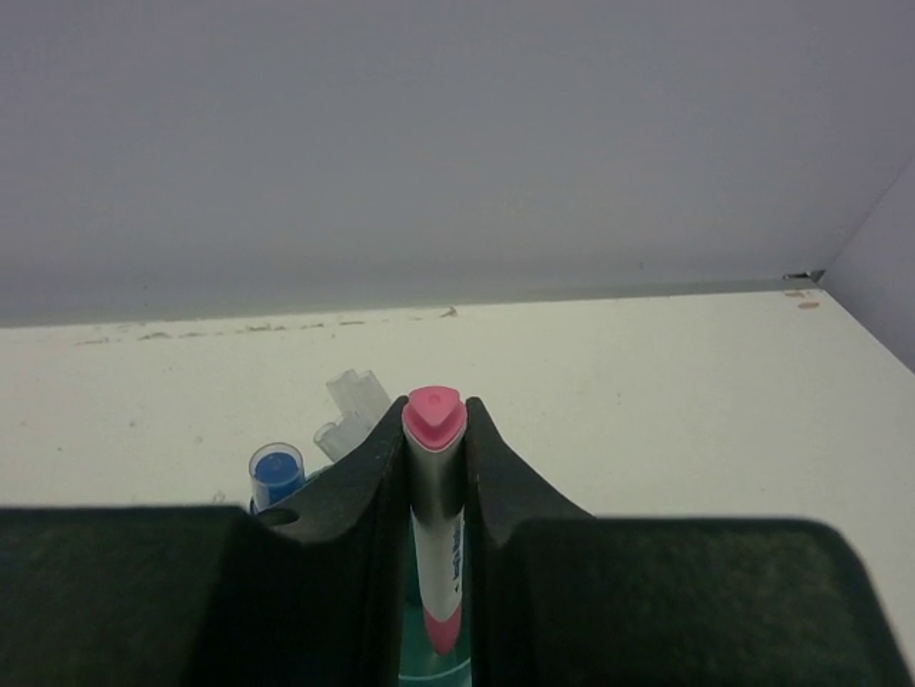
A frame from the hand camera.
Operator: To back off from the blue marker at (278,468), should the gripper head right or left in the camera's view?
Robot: right
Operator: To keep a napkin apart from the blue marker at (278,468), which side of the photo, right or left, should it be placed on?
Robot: right
